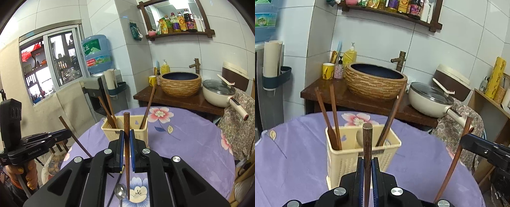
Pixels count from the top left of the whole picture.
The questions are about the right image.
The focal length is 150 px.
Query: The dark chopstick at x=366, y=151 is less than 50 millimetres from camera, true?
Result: no
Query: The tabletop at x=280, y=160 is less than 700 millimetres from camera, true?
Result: yes
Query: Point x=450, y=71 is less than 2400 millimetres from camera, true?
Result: yes
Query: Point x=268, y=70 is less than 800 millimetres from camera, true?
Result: yes
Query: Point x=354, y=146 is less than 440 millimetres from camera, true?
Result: yes
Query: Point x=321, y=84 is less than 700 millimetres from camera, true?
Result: no
